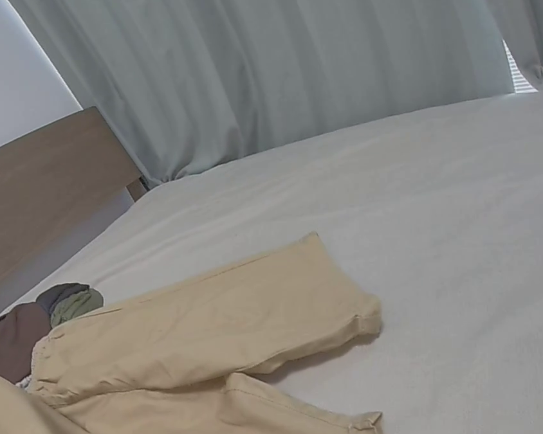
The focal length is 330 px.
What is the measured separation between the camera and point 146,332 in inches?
14.91

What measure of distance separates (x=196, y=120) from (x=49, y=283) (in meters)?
0.842

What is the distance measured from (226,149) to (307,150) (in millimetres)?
411

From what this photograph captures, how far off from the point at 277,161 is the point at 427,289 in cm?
77.8

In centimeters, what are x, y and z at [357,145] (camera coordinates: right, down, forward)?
(21.9, -18.3, 90.7)

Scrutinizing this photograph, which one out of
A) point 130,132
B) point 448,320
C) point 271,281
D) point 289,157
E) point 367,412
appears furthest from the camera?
point 130,132

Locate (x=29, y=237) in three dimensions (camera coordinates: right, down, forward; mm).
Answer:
(-810, 23, 959)

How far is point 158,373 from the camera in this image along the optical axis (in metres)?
0.257

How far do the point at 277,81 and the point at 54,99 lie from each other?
0.925m

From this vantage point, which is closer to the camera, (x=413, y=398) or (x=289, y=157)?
(x=413, y=398)

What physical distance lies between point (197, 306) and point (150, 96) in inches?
46.61

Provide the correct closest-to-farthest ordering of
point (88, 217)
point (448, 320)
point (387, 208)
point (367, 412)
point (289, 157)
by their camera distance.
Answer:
point (367, 412)
point (448, 320)
point (387, 208)
point (289, 157)
point (88, 217)

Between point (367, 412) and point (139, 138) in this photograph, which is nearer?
point (367, 412)

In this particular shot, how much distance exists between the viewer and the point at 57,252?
105.2 cm

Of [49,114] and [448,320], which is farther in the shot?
[49,114]

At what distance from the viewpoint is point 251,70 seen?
1.224 m

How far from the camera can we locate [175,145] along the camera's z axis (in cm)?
140.7

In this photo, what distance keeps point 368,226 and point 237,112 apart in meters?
0.926

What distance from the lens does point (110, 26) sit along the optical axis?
1.211m

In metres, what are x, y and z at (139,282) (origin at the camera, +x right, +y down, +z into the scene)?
(-0.239, 0.114, 0.576)

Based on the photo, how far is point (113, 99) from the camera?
1383mm

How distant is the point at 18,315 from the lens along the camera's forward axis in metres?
0.517

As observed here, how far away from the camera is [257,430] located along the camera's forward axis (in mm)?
212
